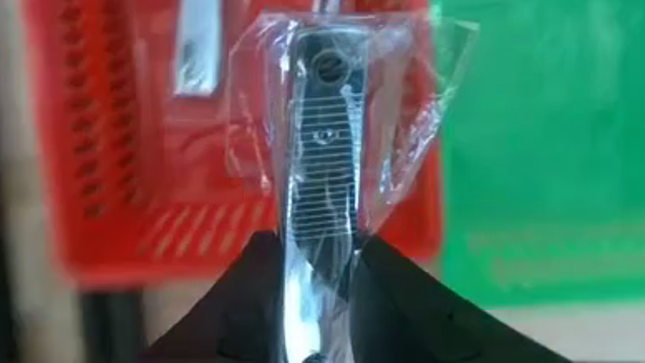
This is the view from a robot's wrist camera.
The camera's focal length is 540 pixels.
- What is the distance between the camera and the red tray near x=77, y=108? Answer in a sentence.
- It's about 16.6 centimeters away.
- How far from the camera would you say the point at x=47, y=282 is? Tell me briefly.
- Roughly 21.3 centimeters from the viewpoint.
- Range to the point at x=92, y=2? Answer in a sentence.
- The depth is 17.5 centimeters.
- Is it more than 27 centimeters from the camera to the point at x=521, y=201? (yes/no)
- No
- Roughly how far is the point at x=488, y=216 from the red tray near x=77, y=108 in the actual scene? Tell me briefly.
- About 15.2 centimeters.
